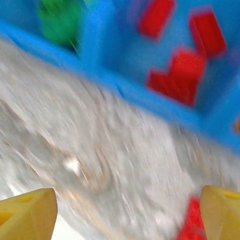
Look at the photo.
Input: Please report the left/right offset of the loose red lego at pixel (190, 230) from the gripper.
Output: Right 3.0 inches
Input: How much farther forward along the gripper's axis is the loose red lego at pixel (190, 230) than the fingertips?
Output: 4.1 inches
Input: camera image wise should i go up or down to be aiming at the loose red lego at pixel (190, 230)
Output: Down
